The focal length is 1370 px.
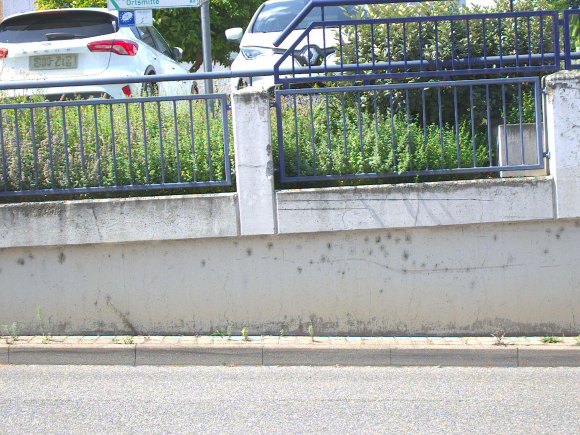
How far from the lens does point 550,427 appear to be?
8.42 metres

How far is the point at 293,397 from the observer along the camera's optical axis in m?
9.35

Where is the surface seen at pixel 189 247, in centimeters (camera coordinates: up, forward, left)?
(-24, 1118, 82)

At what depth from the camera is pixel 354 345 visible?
35.9ft

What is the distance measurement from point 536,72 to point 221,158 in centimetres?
267

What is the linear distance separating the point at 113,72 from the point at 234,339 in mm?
3730

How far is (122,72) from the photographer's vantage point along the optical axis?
541 inches

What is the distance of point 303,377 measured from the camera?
1037 cm

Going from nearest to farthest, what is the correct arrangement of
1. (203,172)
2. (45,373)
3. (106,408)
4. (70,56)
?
(106,408) < (45,373) < (203,172) < (70,56)

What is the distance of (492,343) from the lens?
1104 centimetres

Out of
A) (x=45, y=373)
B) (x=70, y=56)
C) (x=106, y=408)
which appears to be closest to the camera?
(x=106, y=408)

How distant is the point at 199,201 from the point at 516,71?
121 inches

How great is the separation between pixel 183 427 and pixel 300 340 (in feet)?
10.3

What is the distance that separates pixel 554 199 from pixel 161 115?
11.7ft

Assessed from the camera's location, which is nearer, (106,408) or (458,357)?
(106,408)

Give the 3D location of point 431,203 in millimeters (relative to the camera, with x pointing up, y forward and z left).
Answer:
(113, 11025, -1136)

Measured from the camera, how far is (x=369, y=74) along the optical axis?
1115cm

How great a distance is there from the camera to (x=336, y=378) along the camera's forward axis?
33.6ft

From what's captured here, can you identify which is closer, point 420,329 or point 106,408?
point 106,408

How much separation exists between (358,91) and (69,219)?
297 centimetres

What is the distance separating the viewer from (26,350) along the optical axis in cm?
1084

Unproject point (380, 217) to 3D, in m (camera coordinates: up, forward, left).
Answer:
(0.00, 11.07, -0.73)

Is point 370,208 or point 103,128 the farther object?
point 103,128
